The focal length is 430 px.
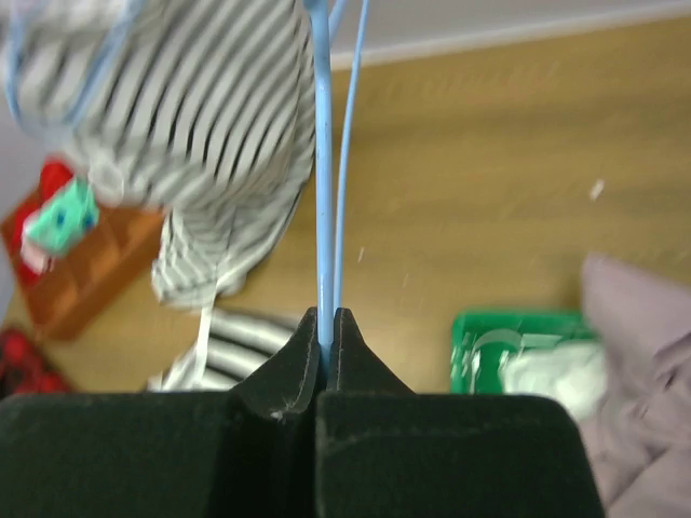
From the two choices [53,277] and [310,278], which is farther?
[53,277]

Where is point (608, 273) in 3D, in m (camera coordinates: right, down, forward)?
(0.215, 0.010, 0.347)

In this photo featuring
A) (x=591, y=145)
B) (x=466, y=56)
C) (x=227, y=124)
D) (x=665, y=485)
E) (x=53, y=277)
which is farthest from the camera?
(x=53, y=277)

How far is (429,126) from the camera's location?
539mm

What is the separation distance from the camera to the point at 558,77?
0.500 meters

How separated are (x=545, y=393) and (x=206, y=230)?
1.349 feet

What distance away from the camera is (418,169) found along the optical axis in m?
0.525

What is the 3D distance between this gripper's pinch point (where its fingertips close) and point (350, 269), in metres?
0.367

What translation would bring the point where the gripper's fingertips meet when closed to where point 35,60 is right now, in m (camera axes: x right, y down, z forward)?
(-0.207, -0.156, 0.136)

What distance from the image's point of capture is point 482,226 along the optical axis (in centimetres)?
47.7

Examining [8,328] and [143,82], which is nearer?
[143,82]

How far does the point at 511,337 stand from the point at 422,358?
95mm

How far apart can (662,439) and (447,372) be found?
0.604ft

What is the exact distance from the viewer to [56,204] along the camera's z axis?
2.019 feet

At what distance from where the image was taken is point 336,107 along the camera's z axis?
0.599 m

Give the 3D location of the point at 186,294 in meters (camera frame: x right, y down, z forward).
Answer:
(-0.220, 0.044, 0.573)

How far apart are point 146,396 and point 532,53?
607 mm

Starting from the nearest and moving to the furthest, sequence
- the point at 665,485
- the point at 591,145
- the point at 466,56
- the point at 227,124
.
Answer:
the point at 665,485 < the point at 227,124 < the point at 591,145 < the point at 466,56

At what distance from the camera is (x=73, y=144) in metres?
0.336

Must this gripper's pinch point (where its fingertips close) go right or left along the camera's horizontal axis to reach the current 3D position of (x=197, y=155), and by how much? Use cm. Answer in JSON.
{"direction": "left", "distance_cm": 13.4}

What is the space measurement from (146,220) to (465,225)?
47.7cm

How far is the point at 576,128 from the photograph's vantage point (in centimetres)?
47.4

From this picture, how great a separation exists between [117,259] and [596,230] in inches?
23.64

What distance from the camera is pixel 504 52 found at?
0.534m

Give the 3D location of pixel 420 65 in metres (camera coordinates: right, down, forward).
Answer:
(0.098, -0.266, 0.572)

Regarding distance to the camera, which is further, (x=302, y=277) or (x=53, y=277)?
(x=53, y=277)

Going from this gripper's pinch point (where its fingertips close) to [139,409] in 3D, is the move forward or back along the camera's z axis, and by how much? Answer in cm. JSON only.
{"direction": "back", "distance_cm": 11.6}
